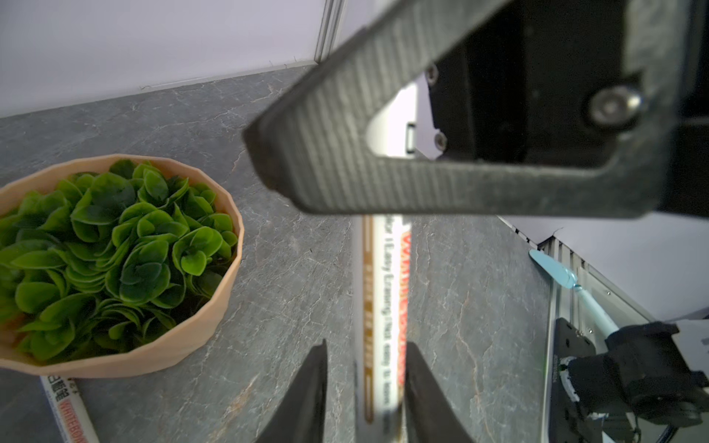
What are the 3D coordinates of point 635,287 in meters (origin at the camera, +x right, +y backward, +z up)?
(0.613, -0.551, -0.144)

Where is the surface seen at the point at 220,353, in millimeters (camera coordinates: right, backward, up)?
(-133, -238, -121)

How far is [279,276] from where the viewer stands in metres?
0.30

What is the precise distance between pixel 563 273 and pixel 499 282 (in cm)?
14.8

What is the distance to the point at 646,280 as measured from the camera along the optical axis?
534mm

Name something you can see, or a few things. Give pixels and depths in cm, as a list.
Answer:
- plant pot [214,306]: 16.0 cm
- held pen [383,306]: 5.8 cm

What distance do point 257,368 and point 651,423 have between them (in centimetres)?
56.8

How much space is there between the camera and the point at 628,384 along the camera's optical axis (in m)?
0.28

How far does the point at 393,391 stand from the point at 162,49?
0.54 metres

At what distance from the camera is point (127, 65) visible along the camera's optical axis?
0.36 m

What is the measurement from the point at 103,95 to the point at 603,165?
1.752 ft

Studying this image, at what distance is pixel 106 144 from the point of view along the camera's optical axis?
313mm

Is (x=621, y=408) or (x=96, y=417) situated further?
(x=621, y=408)

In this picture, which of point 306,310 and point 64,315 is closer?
point 64,315

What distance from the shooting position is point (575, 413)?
1.099 feet

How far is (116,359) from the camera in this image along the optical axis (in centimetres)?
12.3

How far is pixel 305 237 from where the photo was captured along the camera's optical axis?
342mm

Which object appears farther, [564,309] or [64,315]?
[564,309]
